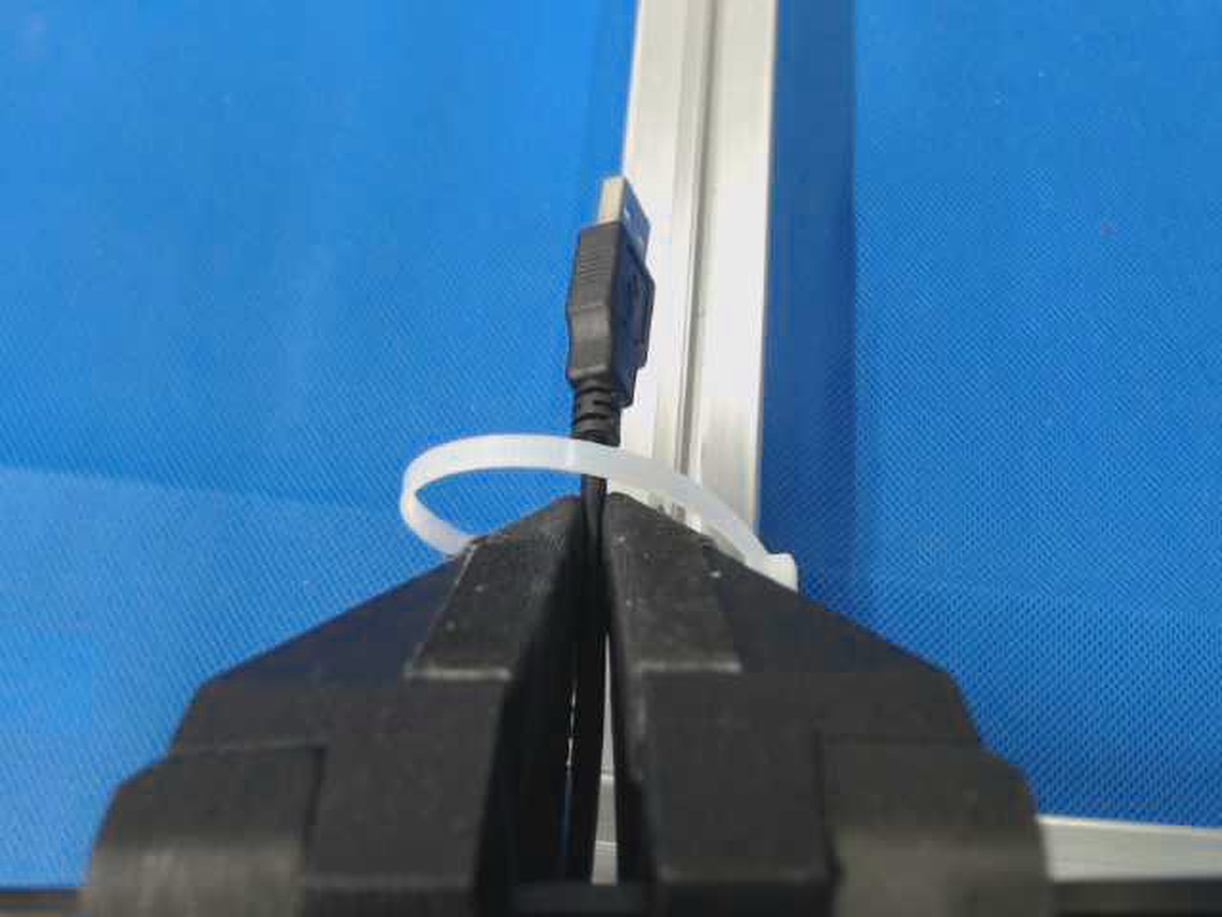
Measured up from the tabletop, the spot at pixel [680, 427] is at 23 mm.
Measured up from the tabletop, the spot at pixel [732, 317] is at 26 mm.
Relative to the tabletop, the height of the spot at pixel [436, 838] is 163 mm.
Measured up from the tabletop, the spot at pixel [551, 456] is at 79 mm.
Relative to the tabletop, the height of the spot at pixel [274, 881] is 164 mm.
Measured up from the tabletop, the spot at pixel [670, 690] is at 153 mm.
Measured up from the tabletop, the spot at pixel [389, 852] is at 163 mm.
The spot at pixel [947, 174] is 0 mm above the tabletop.
